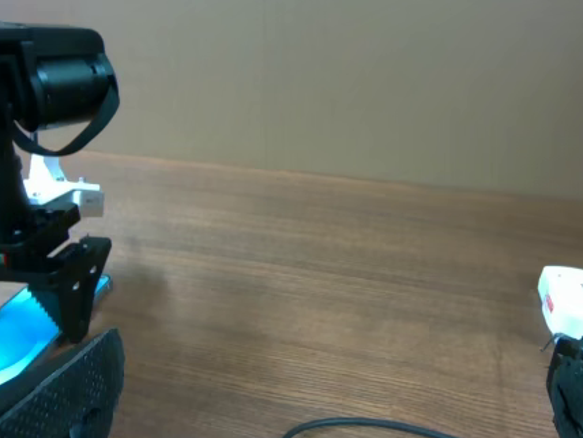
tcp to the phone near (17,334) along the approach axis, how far 18.2 centimeters
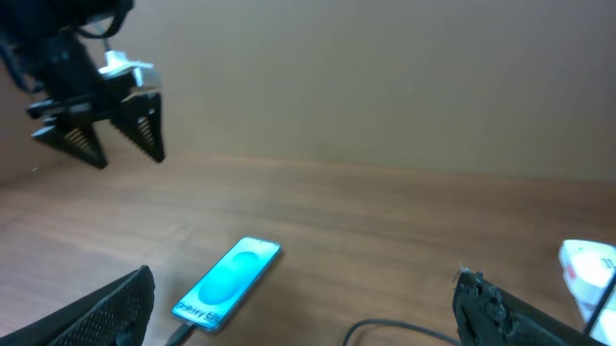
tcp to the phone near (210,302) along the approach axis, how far 19.0 centimeters
